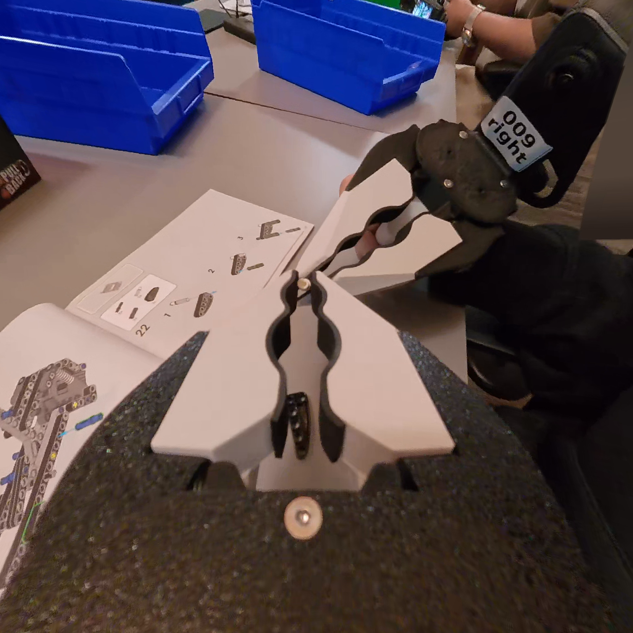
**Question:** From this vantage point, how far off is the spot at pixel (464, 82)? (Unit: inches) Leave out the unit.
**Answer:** 34.6

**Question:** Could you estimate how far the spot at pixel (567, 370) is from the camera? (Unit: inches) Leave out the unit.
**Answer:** 11.0

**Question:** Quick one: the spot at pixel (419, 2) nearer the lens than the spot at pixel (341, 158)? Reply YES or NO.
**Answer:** NO

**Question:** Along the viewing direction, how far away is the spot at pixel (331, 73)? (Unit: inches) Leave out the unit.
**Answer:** 19.8

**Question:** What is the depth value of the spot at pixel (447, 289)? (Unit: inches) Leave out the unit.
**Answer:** 11.1

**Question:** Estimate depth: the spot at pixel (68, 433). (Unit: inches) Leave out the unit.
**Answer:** 6.6

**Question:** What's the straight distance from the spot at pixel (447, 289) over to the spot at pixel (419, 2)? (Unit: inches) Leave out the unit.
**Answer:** 29.3

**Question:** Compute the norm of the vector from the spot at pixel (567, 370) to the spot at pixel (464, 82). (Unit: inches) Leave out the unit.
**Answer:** 37.9

